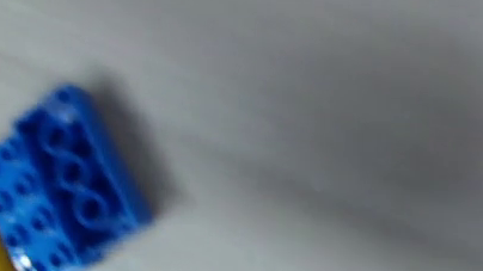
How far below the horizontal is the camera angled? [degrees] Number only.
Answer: 80
